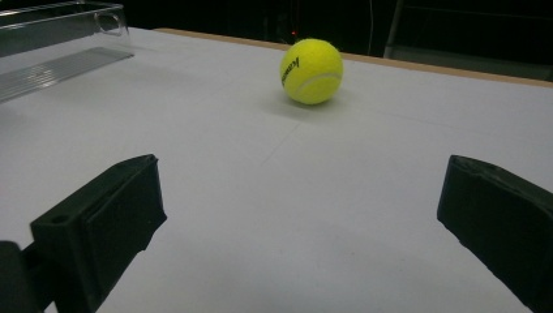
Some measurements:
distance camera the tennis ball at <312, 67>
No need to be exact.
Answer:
26 centimeters
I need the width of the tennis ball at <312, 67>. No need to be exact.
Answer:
6 centimeters
